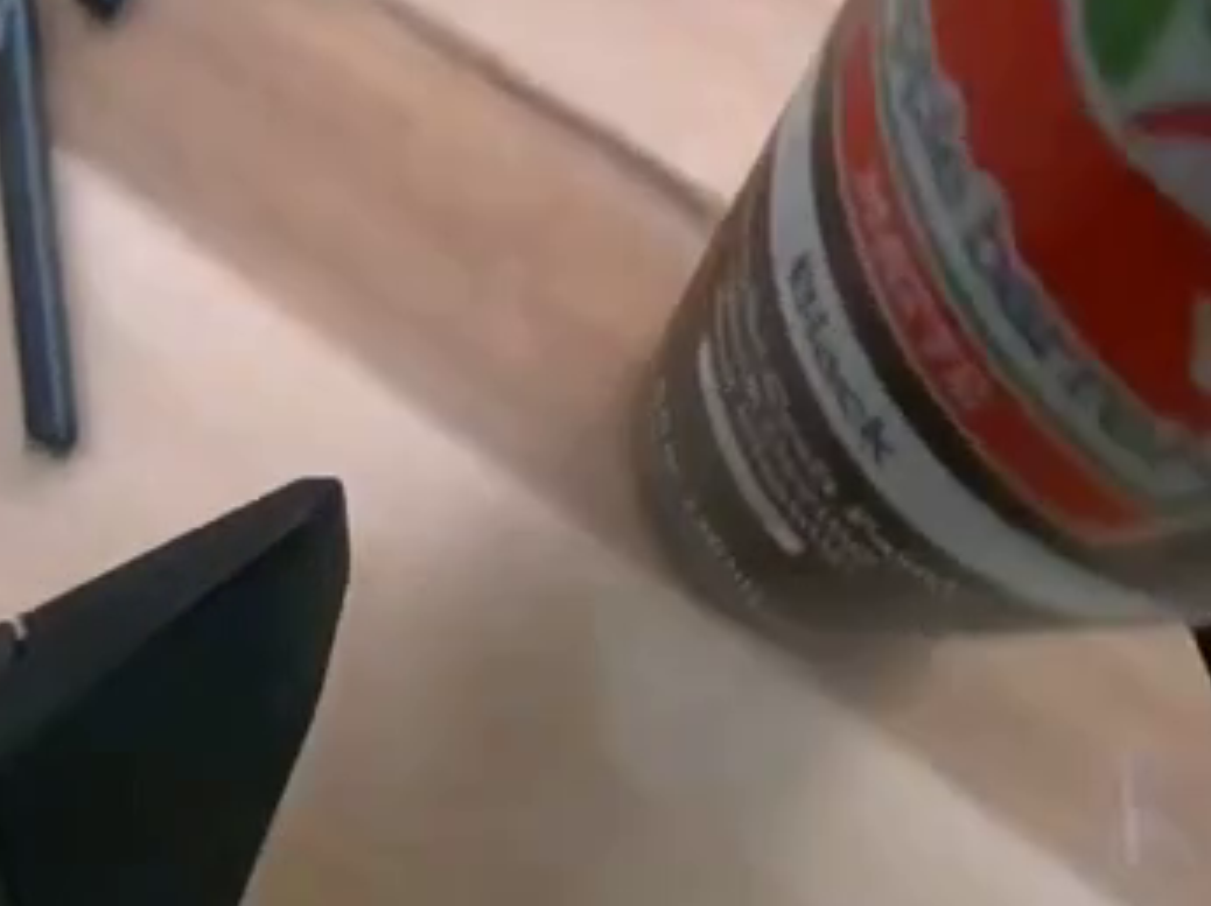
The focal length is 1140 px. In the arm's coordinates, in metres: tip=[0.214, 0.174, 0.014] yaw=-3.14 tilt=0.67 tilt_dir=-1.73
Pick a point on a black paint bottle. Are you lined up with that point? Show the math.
Black paint bottle: pixel (1002, 288)
Spot straight below the gripper: (783, 511)
Error right in the picture: about 0.000 m
Error up in the picture: about 0.005 m
Picture right, in the arm's axes = (cos(yaw), sin(yaw)) = (cos(-3.14), sin(-3.14)) = (-1.000, -0.002)
Picture up, in the arm's axes = (-sin(yaw), cos(yaw)) = (0.002, -1.000)
Move = error right * picture right + error up * picture up = 0.000 * (-1.000, -0.002) + 0.005 * (0.002, -1.000) = (0.000, -0.005) m
Goal = tip + move = (0.214, 0.174) + (0.000, -0.005) = (0.214, 0.169) m
Distance to move = sqrt(0.000^2 + (-0.005)^2) = 0.005 m
Lined up (within 0.02 m)? 0.005 < 0.02, so yes
